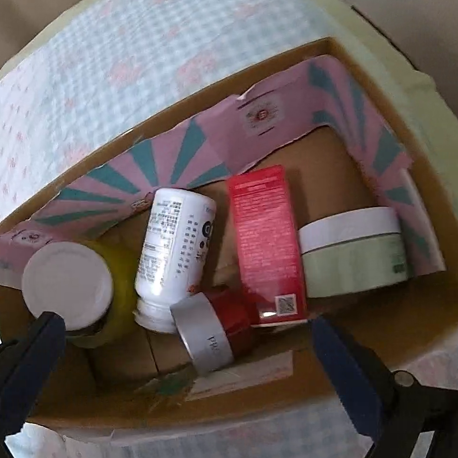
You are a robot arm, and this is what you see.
how long the white bottle in real life -> I'd guess 4.2 in.
The white bottle: how wide? -> About 1.8 in across.
Kindly provide the distance between the cardboard box at [98, 387] and the white bottle at [174, 250]. -> Roughly 6.6 in in a straight line.
which is nearer, the white bottle or the cardboard box at [98, 387] -> The white bottle is in front.
